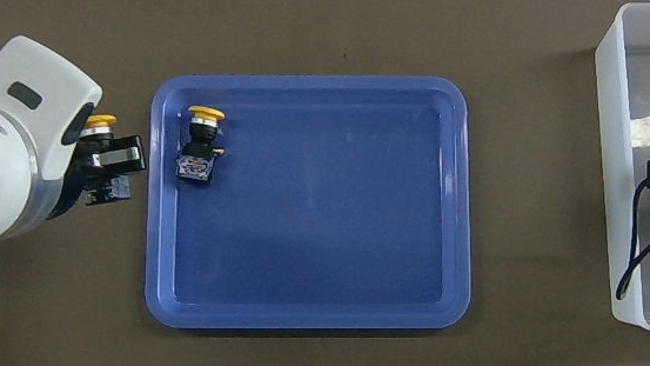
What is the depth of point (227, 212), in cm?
87.9
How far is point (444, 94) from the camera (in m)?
0.879
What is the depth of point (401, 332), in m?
0.859
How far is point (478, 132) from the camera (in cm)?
89.2
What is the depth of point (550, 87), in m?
0.898
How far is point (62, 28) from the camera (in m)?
0.899
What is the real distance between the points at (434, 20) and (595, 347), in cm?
40.1
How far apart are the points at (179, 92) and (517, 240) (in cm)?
40.2
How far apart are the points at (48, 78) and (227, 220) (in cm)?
38.6
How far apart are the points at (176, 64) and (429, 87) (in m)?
0.282
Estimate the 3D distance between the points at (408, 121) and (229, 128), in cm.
19.8
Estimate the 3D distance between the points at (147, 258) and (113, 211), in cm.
6.9
